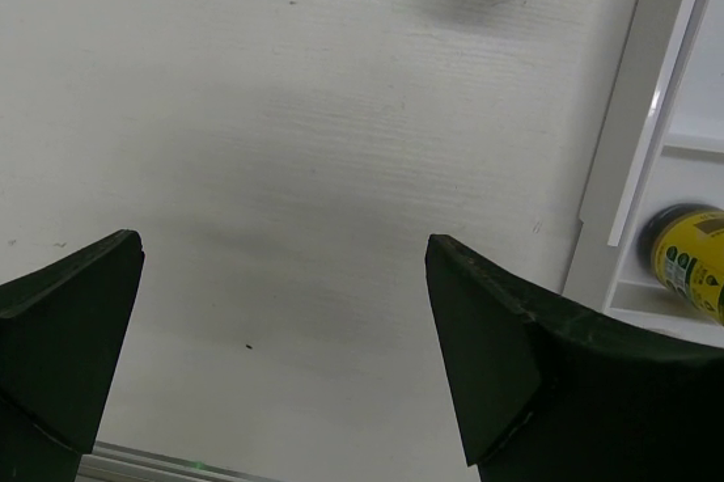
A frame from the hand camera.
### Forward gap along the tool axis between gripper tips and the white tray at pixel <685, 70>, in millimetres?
82 mm from the fingertips.

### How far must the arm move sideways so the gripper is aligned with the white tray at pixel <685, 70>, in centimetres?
Just about 16 cm to the right.

